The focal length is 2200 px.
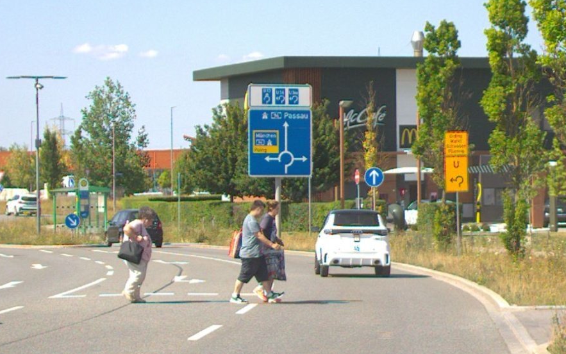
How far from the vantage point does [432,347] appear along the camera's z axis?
23.7 meters

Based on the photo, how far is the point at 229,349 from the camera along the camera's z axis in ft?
75.6

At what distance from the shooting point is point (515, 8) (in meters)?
47.0

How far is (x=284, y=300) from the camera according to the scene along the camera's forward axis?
111 ft

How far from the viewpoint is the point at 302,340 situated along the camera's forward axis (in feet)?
80.8

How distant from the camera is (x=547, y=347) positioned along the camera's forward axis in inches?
933
